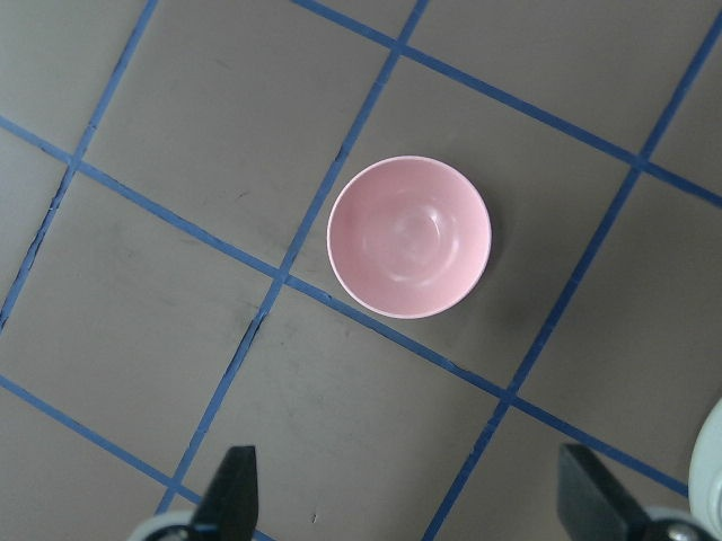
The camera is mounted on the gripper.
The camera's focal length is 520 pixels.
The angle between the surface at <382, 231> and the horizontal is 4 degrees.
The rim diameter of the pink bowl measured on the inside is 12.6 centimeters.
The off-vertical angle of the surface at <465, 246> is 36 degrees.
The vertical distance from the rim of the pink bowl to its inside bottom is 4.8 centimeters.
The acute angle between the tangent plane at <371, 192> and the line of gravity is 26 degrees.
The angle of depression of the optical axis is 82 degrees.
